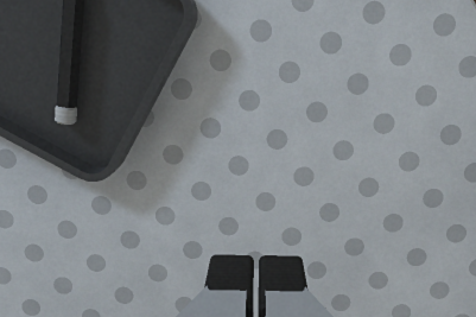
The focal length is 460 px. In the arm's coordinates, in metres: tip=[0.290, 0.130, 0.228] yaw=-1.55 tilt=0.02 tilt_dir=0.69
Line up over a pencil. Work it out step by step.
Pencil: pixel (70, 44)
Spot straight below the gripper: (261, 135)
Error right in the image ~ -0.092 m
Error up in the image ~ 0.047 m
Image right, in the arm's axes = (cos(yaw), sin(yaw)) = (cos(-1.55), sin(-1.55)) = (0.021, -1.000)
Image up, in the arm's axes = (-sin(yaw), cos(yaw)) = (1.000, 0.021)
Move = error right * image right + error up * image up = -0.092 * (0.021, -1.000) + 0.047 * (1.000, 0.021) = (0.045, 0.093) m
Target = tip + move = (0.290, 0.130) + (0.045, 0.093) = (0.335, 0.223) m
Length of the move = sqrt(0.045**2 + 0.093**2) = 0.103 m
Lined up before the move (within 0.02 m)? 0.103 >= 0.02, so no
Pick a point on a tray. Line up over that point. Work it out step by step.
Tray: pixel (4, 16)
Spot straight below the gripper: (261, 135)
Error right in the image ~ -0.129 m
Error up in the image ~ 0.061 m
Image right, in the arm's axes = (cos(yaw), sin(yaw)) = (cos(-1.55), sin(-1.55)) = (0.021, -1.000)
Image up, in the arm's axes = (-sin(yaw), cos(yaw)) = (1.000, 0.021)
Move = error right * image right + error up * image up = -0.129 * (0.021, -1.000) + 0.061 * (1.000, 0.021) = (0.058, 0.130) m
Target = tip + move = (0.290, 0.130) + (0.058, 0.130) = (0.348, 0.260) m
Length of the move = sqrt(0.058**2 + 0.130**2) = 0.142 m
Lined up before the move (within 0.02 m)? 0.142 >= 0.02, so no
